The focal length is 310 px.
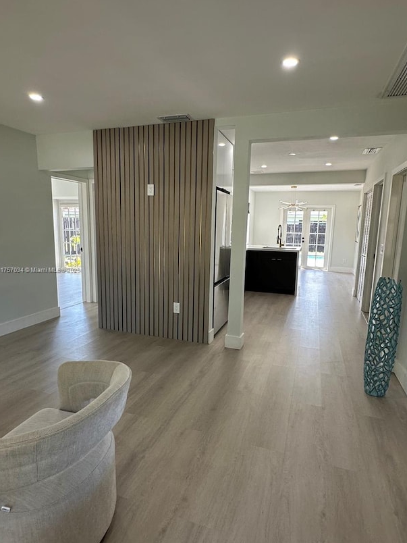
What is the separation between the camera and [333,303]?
5705mm

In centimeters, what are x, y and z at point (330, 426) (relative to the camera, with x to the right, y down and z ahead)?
(93, 113, 222)

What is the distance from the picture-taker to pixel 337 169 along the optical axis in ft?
21.5

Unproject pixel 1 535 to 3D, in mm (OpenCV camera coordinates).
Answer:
(-735, 960, 1125)

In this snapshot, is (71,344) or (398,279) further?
(71,344)

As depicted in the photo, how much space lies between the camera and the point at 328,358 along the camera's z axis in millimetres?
3351

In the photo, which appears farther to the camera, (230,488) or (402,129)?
(402,129)

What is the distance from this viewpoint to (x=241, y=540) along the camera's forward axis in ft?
4.65

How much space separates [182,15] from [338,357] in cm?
331

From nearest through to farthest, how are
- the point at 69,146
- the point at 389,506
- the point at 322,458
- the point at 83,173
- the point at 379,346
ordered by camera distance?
1. the point at 389,506
2. the point at 322,458
3. the point at 379,346
4. the point at 69,146
5. the point at 83,173

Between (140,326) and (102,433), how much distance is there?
9.18ft

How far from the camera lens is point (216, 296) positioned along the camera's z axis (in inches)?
152

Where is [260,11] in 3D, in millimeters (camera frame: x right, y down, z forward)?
(296, -1353, 1584)

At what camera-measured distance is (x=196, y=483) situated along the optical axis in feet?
5.65

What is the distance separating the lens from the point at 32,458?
1.02m

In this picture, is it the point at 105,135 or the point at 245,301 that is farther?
the point at 245,301

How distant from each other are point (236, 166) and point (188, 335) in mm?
2059

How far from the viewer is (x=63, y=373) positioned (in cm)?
168

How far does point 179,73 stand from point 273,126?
3.95 ft

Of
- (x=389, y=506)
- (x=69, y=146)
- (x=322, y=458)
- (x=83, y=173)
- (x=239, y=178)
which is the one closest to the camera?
(x=389, y=506)

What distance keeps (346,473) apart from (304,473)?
25cm

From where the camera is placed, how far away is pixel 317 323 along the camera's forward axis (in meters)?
4.54

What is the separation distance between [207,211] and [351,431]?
248 cm
